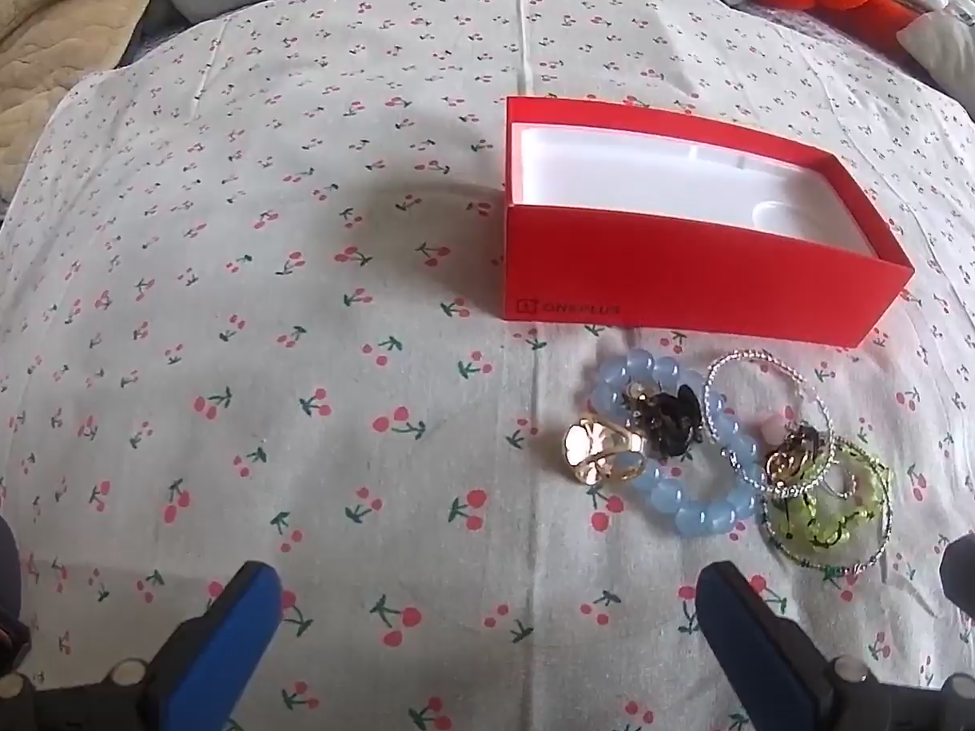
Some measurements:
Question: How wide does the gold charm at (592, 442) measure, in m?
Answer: Roughly 0.030 meters

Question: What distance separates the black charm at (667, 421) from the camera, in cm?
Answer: Roughly 16.9 centimeters

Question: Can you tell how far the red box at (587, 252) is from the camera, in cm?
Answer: Roughly 16.0 centimeters

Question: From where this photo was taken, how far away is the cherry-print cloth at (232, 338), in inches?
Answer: Roughly 7.4 inches

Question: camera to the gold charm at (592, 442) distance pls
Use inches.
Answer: Roughly 6.6 inches

